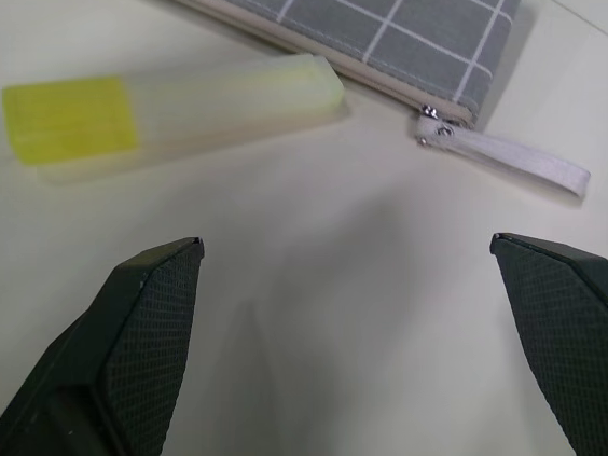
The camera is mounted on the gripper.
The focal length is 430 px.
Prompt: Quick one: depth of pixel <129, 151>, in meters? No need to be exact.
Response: Estimated at 0.14 meters.

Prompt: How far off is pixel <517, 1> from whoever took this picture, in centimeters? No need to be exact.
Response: The depth is 20 centimeters.

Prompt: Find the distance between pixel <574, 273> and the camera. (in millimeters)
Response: Roughly 71 millimeters from the viewpoint.

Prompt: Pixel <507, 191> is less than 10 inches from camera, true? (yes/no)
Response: Yes.

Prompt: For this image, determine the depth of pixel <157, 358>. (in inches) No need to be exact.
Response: 3 inches from the camera.

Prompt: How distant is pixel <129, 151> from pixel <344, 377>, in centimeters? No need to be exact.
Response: Best guess: 10 centimeters.

